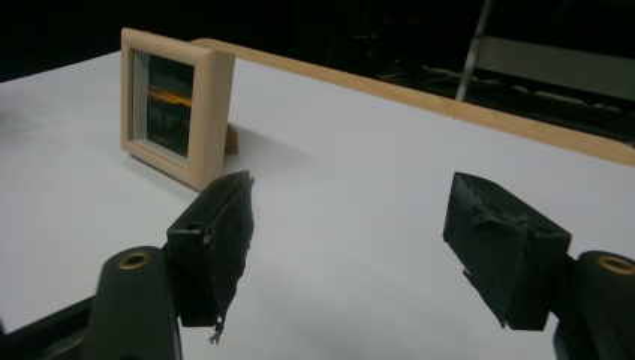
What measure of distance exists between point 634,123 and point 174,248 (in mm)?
2246

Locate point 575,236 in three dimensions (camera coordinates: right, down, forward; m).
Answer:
(0.211, 0.046, 0.263)

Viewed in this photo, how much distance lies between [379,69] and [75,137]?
1.978m

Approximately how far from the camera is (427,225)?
27.2 cm

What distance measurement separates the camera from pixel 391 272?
0.236 meters

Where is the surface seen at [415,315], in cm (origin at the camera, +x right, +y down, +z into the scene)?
(6.4, 8.8, 21.1)

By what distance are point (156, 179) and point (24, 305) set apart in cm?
13.8

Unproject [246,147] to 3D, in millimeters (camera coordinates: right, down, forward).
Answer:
(-78, -35, 361)

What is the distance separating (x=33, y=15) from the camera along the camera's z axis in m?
0.819

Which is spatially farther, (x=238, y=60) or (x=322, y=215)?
(x=238, y=60)

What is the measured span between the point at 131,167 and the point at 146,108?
63 mm

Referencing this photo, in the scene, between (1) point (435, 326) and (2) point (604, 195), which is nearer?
(1) point (435, 326)

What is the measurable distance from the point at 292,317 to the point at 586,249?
0.232 metres

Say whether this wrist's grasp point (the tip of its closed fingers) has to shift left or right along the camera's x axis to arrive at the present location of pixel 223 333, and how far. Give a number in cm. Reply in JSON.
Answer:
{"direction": "left", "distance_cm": 6.7}

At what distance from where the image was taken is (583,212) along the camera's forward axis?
28.5cm

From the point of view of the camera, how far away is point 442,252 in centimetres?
25.0

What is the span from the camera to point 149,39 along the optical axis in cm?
28.2

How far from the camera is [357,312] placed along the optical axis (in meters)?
0.213

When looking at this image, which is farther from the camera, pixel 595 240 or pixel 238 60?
pixel 238 60

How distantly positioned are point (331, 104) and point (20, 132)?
0.381 meters

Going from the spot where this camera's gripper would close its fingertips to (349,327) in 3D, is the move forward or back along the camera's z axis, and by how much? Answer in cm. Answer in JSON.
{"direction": "forward", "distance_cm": 9.2}

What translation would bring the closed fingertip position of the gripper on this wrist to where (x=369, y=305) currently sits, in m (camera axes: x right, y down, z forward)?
(0.026, 0.077, 0.104)

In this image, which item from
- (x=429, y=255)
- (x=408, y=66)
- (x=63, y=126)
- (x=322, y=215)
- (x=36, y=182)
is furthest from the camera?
(x=408, y=66)

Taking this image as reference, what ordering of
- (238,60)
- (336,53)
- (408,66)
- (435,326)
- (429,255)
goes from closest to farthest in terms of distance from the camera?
(435,326), (429,255), (238,60), (336,53), (408,66)

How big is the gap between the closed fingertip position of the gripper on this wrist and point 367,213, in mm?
176

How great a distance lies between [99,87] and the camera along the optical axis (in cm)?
48.7

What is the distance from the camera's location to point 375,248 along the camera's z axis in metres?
0.253
